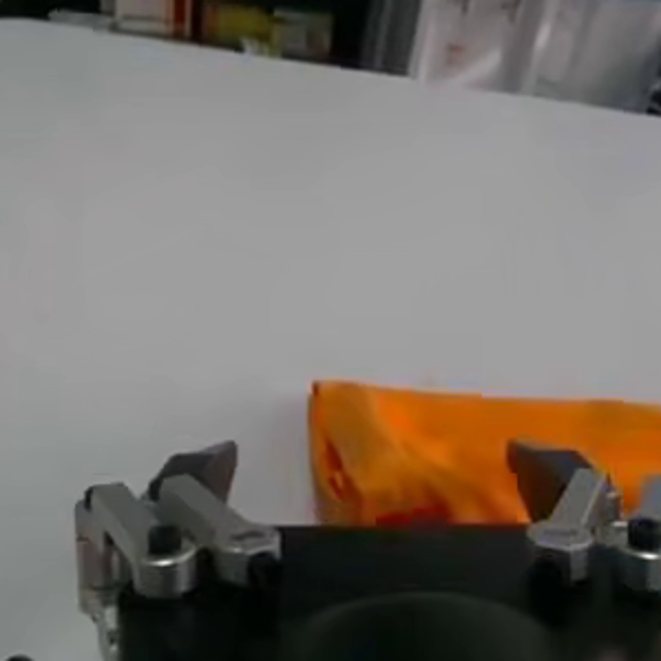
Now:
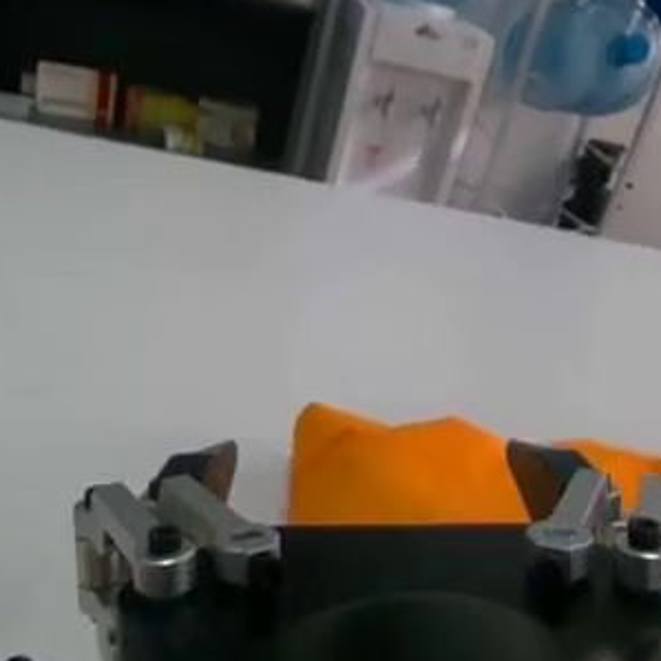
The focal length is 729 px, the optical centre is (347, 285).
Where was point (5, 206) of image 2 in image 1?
[131, 113]
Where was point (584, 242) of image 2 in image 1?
out of view
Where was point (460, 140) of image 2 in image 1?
[543, 35]
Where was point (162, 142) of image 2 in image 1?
[241, 50]
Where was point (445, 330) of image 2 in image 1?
[552, 215]
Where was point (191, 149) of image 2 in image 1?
[270, 54]
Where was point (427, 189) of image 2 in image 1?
[509, 88]
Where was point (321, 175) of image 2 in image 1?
[400, 79]
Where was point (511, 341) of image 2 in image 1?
[617, 224]
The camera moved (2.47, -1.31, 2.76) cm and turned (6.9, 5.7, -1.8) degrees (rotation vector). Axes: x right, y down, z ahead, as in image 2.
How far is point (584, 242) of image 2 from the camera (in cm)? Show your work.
Match in image 1: out of view, so can't triangulate
Depth by eye ≈ 69.1 cm
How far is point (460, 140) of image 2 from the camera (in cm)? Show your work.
Match in image 1: (543, 35)
Lens distortion: small
With the camera's turn undone = (543, 35) rotated by (-6.9, -5.7, 1.8) degrees = (468, 139)
Parallax in x = 468 − 460 = 8 px, too small to triangulate
Depth by eye ≈ 163.8 cm
